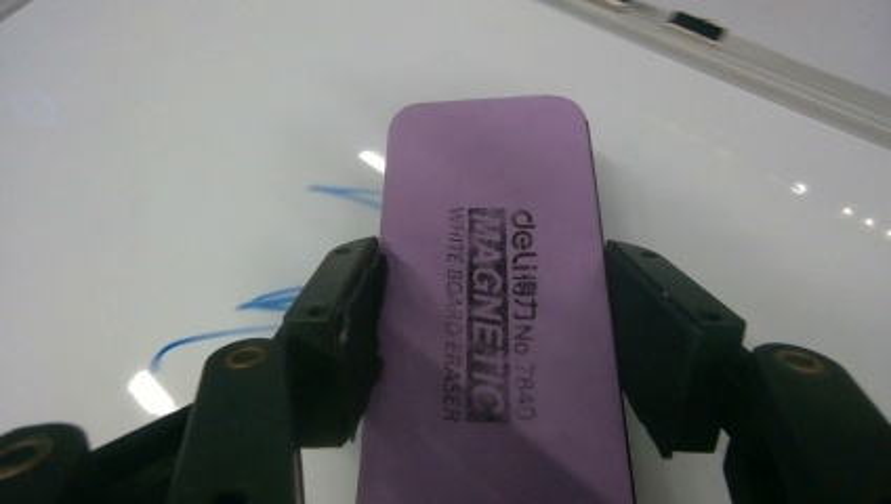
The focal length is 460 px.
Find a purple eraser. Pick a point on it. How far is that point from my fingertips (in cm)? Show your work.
Where the fingertips would meet: pixel (480, 278), depth: about 11.2 cm
Purple eraser: pixel (496, 423), depth: about 7.9 cm
Ahead = object depth - fingertip depth = 7.9 - 11.2 = -3.3 cm
Right of the fingertips: about 0.0 cm
Down from the fingertips: about 2.3 cm
Distance = sqrt(ahead^2 + right^2 + down^2) = sqrt((-3.3)^2 + 0.0^2 + 2.3^2) = 4.0 cm
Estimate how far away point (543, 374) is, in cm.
8.1
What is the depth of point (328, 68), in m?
0.165
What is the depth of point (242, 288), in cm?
13.4
